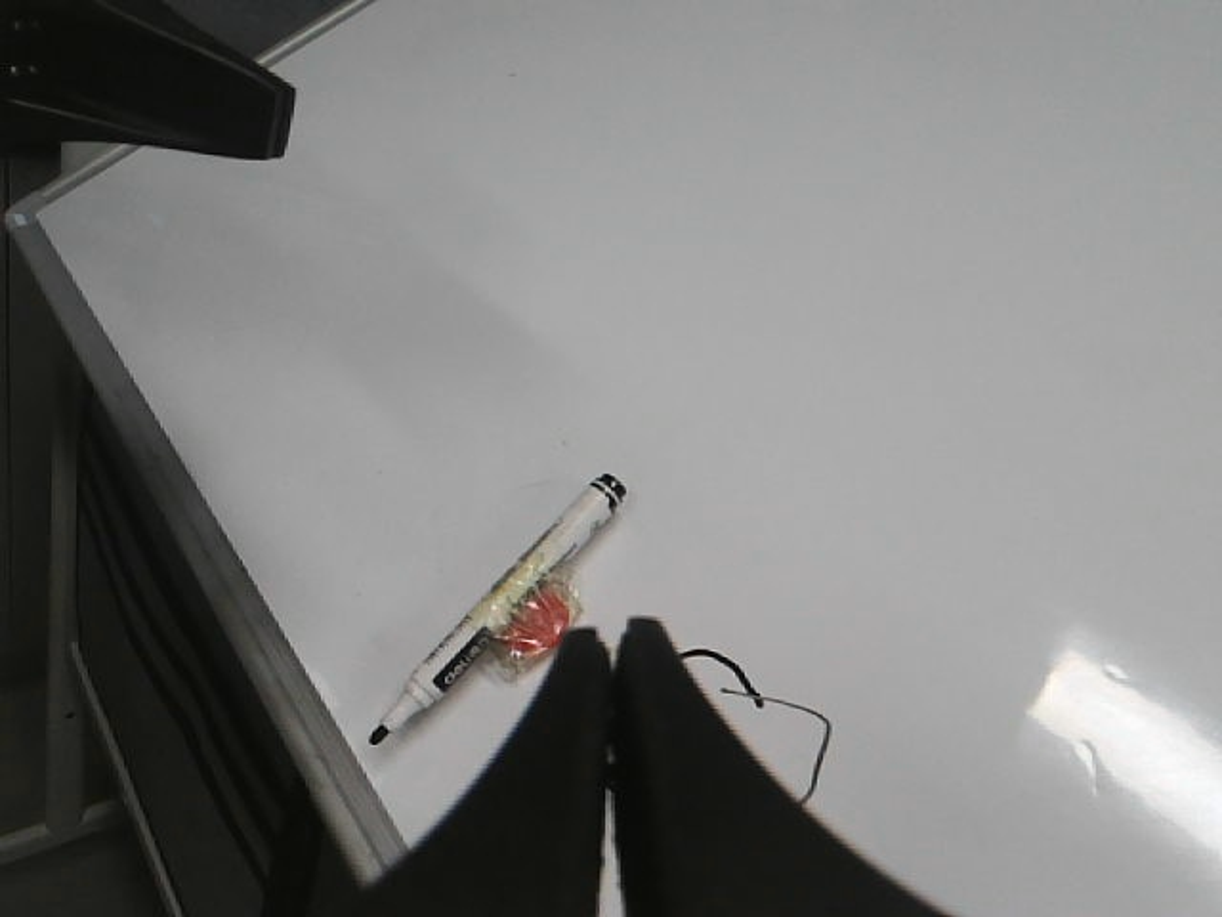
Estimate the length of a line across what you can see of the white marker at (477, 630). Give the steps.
True span ≈ 14.1 cm
Edge pixels: (372, 743), (617, 481)
Span in the image = √((617 - 372)² + (743 - 481)²) = 359 px
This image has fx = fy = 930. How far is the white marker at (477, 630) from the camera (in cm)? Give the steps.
Depth = focal length × true span / span in the image = 930 × 14.1 / 359 = 36.5 cm
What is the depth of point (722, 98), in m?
0.551
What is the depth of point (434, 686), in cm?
36.4
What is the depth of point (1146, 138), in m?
0.462
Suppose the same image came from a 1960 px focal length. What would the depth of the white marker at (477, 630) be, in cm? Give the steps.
Depth = focal length × true span / span in the image = 1960 × 14.1 / 359 = 77.0 cm
